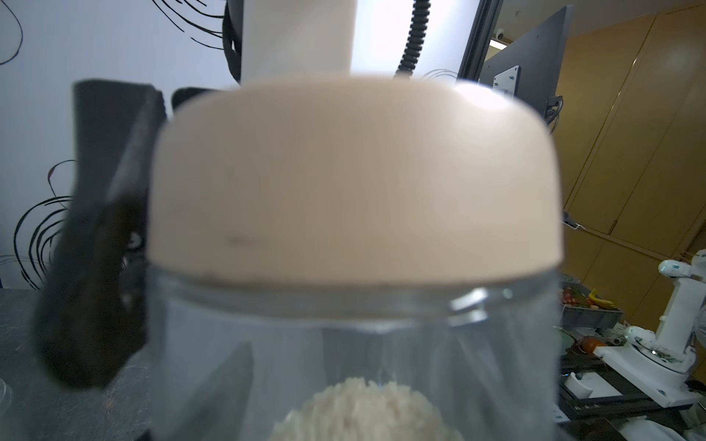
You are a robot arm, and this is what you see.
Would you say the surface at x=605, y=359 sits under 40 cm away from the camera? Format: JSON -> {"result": false}
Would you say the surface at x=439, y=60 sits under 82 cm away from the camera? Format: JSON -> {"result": true}
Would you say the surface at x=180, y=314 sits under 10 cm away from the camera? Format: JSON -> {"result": true}
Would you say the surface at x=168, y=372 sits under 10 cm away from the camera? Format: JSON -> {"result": true}
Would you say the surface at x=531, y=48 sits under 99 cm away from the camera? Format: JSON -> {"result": true}
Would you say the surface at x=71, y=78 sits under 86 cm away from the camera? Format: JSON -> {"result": true}
